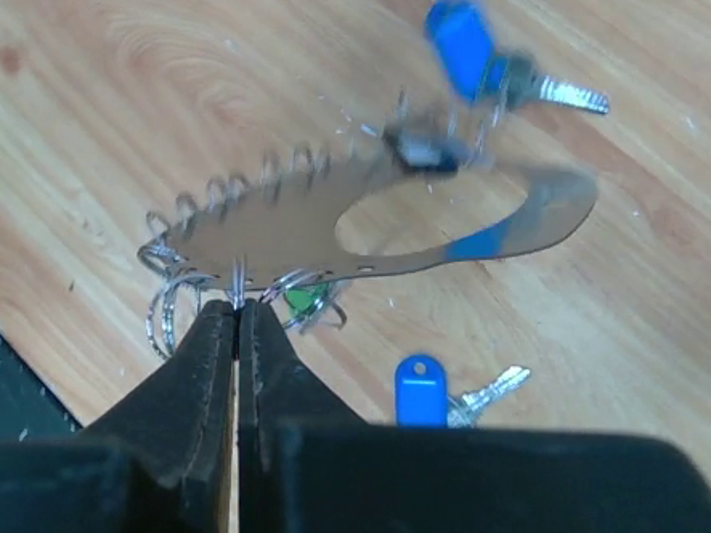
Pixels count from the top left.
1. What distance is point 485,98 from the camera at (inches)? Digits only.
12.1
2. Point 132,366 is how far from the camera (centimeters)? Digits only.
34.3
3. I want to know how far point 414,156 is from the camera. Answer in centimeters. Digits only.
31.4
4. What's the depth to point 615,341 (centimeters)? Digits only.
30.9
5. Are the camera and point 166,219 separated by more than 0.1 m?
yes
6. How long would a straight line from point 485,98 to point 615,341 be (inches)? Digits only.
4.5
